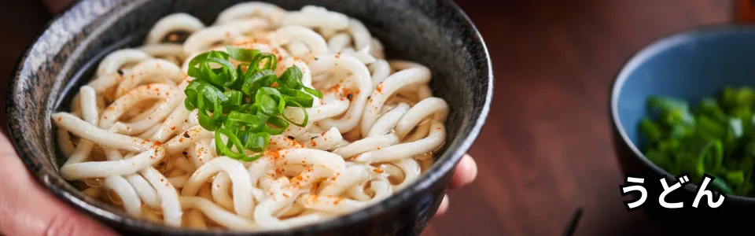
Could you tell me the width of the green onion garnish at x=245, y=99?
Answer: around 4.7 cm
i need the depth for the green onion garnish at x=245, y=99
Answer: around 40.8 cm
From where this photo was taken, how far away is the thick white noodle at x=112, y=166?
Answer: around 38.6 cm
